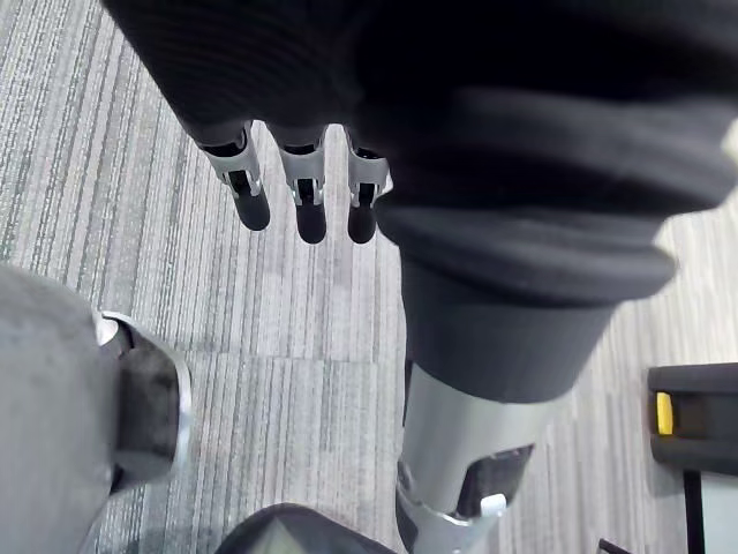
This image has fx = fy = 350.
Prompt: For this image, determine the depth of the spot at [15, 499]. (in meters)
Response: 0.085 m

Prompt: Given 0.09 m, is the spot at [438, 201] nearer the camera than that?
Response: yes

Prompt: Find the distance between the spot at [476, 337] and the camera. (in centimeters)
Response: 6.9 cm

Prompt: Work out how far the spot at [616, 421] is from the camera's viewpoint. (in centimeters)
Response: 96.2 cm

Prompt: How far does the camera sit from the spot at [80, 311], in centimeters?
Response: 10.9 cm

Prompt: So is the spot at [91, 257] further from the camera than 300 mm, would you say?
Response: yes

